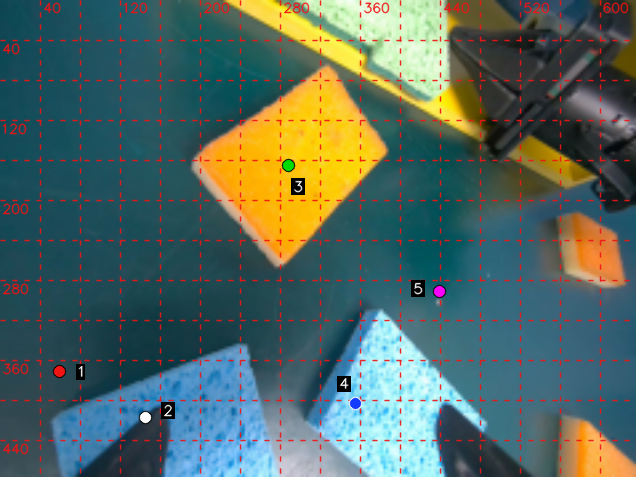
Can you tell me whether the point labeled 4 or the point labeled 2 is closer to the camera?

The point labeled 2

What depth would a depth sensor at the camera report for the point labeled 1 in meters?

0.100 m

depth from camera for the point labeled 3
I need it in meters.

0.153 m

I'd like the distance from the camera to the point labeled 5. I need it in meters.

0.221 m

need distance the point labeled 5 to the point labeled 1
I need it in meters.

0.238 m

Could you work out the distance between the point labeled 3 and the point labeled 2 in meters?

0.123 m

